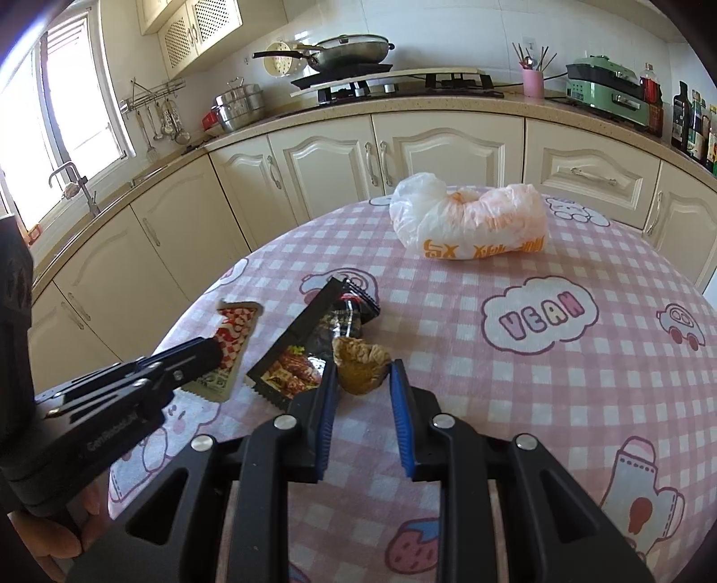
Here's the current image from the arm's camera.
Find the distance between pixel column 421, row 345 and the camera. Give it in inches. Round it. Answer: 6
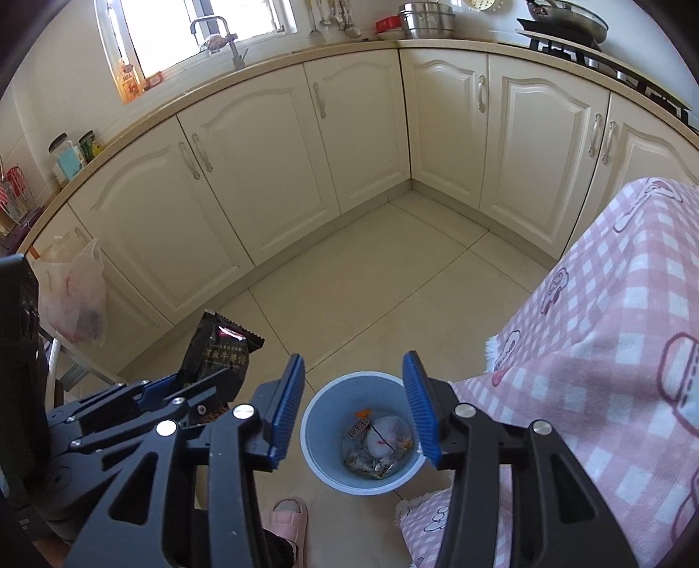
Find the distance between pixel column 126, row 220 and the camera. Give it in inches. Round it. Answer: 23
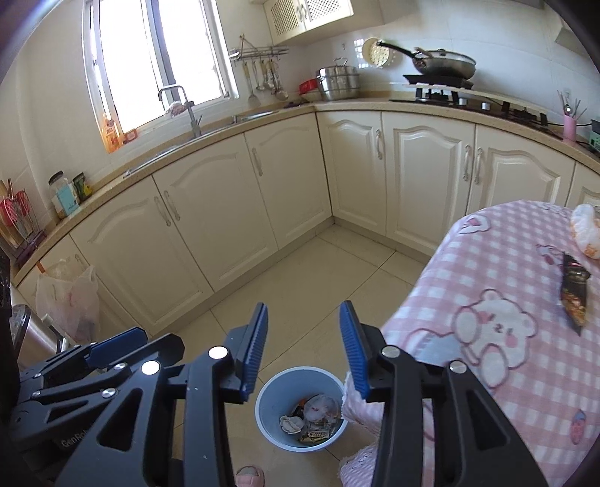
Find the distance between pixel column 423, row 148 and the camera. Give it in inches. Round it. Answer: 30
